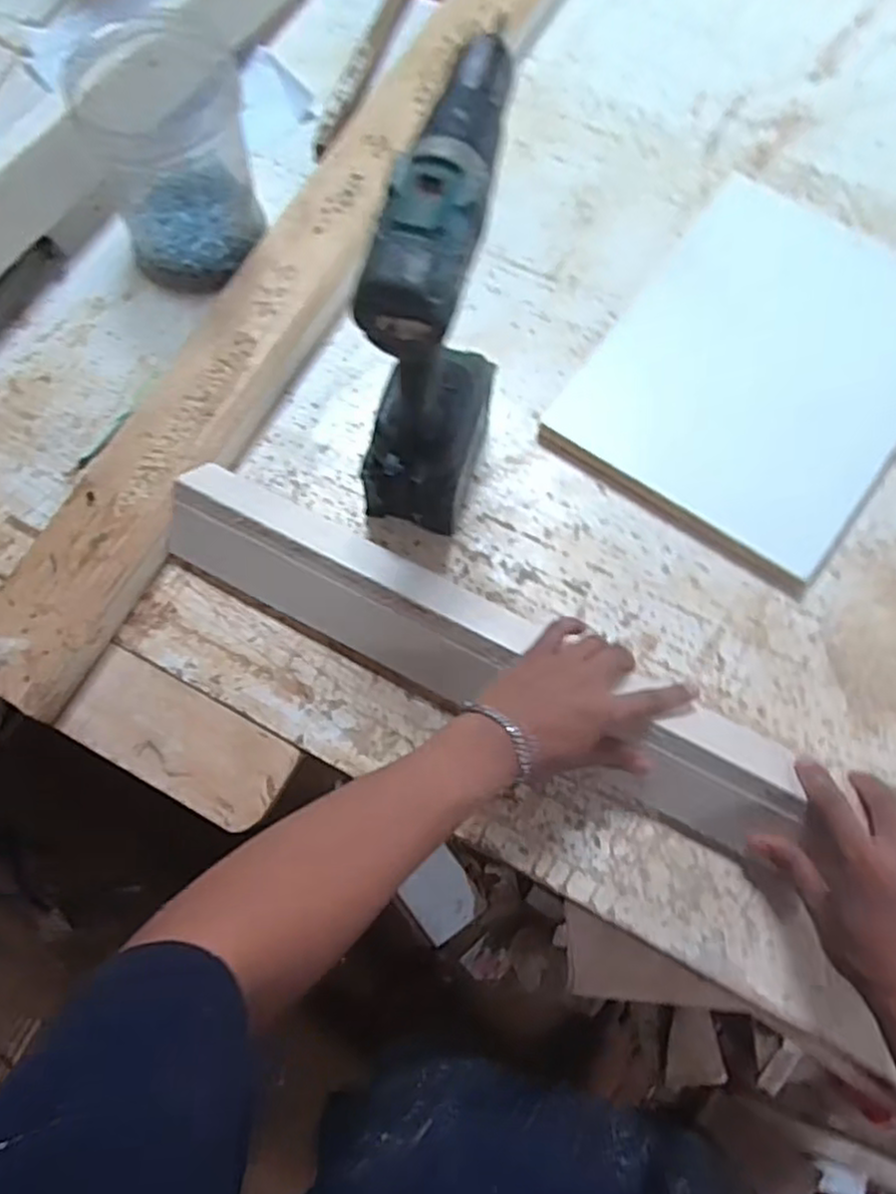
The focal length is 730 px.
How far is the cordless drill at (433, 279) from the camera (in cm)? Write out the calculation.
Edges: (475, 35), (446, 537)
Actual size ≈ 36.8 cm
Apparent size = √((475 - 446)² + (537 - 35)²) = 503 px
Depth = focal length × actual size / apparent size = 730 × 36.8 / 503 = 53.4 cm
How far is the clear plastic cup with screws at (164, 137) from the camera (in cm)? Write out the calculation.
Edges: (109, 26), (226, 284)
Actual size ≈ 26.3 cm
Apparent size = √((226 - 109)² + (284 - 26)²) = 283 px
Depth = focal length × actual size / apparent size = 730 × 26.3 / 283 = 67.8 cm
